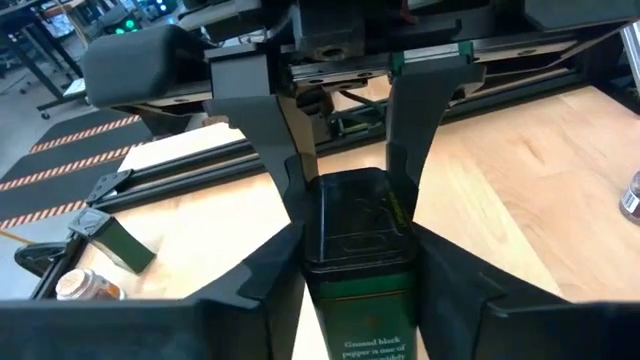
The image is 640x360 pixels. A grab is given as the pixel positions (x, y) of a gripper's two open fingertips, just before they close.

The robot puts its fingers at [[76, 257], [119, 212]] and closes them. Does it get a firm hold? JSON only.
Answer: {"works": true}

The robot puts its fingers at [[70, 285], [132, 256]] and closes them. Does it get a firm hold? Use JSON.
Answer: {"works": false, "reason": "misses"}

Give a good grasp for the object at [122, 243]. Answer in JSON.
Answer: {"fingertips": [[89, 255], [124, 219]]}

